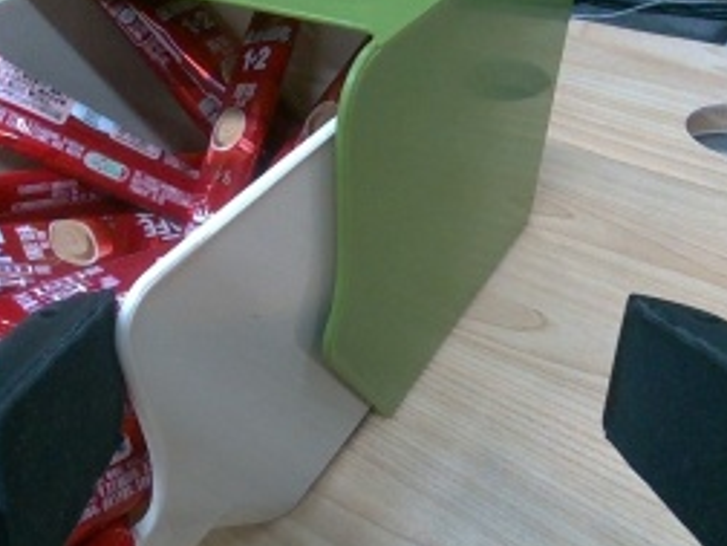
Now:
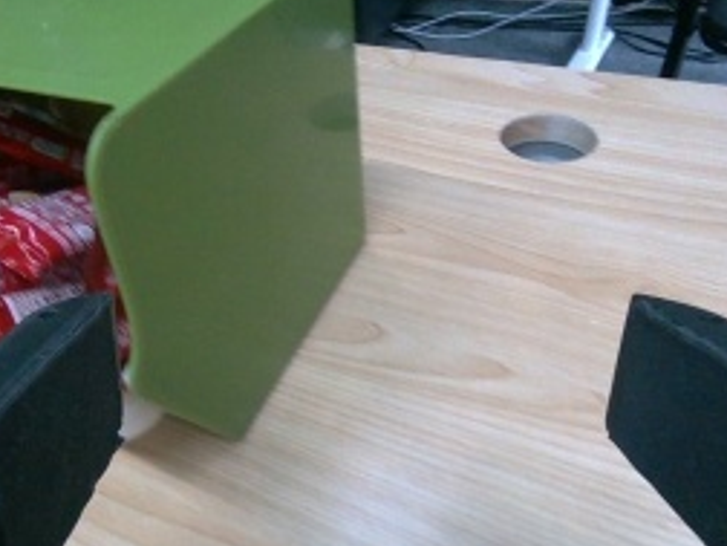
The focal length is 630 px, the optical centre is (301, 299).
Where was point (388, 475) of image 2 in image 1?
[550, 478]
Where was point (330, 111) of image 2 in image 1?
[530, 73]
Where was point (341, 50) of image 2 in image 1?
[561, 3]
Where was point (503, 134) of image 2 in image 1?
[688, 122]
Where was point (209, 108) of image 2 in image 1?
[448, 49]
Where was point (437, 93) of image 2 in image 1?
[612, 70]
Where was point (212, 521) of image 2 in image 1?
[355, 495]
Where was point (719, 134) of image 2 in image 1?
out of view
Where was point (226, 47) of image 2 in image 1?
out of view
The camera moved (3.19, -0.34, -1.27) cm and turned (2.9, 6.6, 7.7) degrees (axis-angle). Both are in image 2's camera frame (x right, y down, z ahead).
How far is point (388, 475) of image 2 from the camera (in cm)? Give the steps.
Match in image 1: (550, 478)
Lens distortion: small
With the camera's turn undone = (550, 478) rotated by (-2.9, -6.6, -7.7) degrees = (495, 475)
Parallax in x = 495 − 388 = 107 px
Pixels from centre = 495 − 301 = 194 px
Depth = (focal length × move right − pixels from centre × move ahead) / parallax = (630 × 3.19 − 194 × (-1.27)) / 107 = (2009.7 − (-246.38)) / 107 = 2256.08 / 107 = 21.1 cm
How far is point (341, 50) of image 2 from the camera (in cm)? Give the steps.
Match in image 1: (561, 3)
Lens distortion: small
With the camera's turn undone = (561, 3) rotated by (-2.9, -6.6, -7.7) degrees = (438, 25)
Parallax in x = 438 − 341 = 97 px
Pixels from centre = 438 − 301 = 137 px
Depth = (focal length × move right − pixels from centre × move ahead) / parallax = (630 × 3.19 − 137 × (-1.27)) / 97 = (2009.7 − (-173.99)) / 97 = 2183.69 / 97 = 22.5 cm
